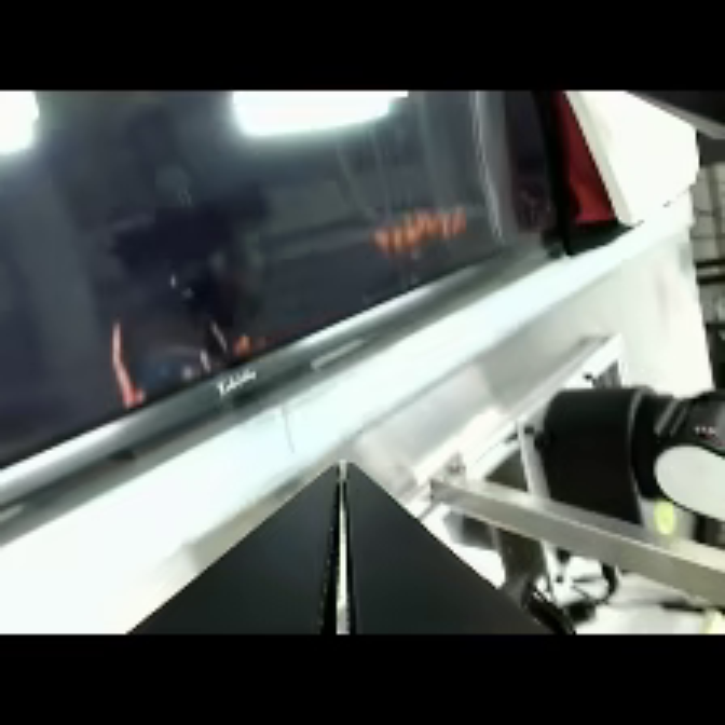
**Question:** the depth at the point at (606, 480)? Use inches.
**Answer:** 23.3 inches or so.

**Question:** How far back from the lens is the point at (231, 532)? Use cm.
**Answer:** Close to 40.0 centimeters.

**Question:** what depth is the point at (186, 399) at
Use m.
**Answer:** I'd estimate 0.393 meters.

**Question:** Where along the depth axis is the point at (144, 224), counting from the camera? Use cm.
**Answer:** The camera is 37.3 centimeters from the point at (144, 224).

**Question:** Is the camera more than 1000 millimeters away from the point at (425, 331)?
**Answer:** nope

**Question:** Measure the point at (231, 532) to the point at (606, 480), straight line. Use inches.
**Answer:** They're about 12.7 inches apart.

